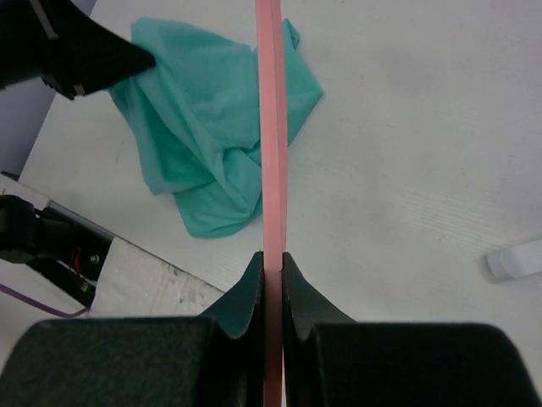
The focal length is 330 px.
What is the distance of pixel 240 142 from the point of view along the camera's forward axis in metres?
0.422

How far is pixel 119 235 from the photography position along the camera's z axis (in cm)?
55.2

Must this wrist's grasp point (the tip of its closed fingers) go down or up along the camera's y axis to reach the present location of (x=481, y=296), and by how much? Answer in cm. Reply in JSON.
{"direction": "down", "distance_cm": 7.2}

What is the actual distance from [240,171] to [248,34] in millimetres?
255

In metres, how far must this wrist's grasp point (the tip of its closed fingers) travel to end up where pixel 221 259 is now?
0.331

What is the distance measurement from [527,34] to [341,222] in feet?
0.973

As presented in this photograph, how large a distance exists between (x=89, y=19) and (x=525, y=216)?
44.9cm

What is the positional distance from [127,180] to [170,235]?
144 mm

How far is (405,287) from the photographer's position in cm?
36.7

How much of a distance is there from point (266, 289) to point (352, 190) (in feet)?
1.049

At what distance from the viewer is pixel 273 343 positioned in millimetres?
107

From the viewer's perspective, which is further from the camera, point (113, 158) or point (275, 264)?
point (113, 158)

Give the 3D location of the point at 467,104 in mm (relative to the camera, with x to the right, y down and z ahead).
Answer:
(219, -120, 380)

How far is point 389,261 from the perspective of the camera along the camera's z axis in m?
0.379

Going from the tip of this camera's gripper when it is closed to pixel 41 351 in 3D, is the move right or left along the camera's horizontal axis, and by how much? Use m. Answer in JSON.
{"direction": "left", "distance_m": 0.022}

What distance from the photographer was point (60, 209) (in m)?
0.620

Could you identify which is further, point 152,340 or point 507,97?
point 507,97

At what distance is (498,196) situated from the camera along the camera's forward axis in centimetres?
35.0

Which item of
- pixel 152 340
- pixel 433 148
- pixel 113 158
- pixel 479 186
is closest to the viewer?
pixel 152 340

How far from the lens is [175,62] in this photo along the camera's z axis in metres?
0.334

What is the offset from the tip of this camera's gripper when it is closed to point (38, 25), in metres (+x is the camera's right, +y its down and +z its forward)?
(-0.184, -0.159, 0.105)

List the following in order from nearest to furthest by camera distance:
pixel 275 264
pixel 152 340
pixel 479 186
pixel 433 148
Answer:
pixel 152 340, pixel 275 264, pixel 479 186, pixel 433 148

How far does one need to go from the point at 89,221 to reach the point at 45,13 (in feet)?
1.336

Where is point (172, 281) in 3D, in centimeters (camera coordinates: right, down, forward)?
(-15.4, 10.6, 48.4)

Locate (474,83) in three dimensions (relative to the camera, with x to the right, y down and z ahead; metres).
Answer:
(0.229, -0.145, 0.382)

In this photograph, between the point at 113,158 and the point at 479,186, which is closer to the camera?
the point at 479,186

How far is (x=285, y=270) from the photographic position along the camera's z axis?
0.116 metres
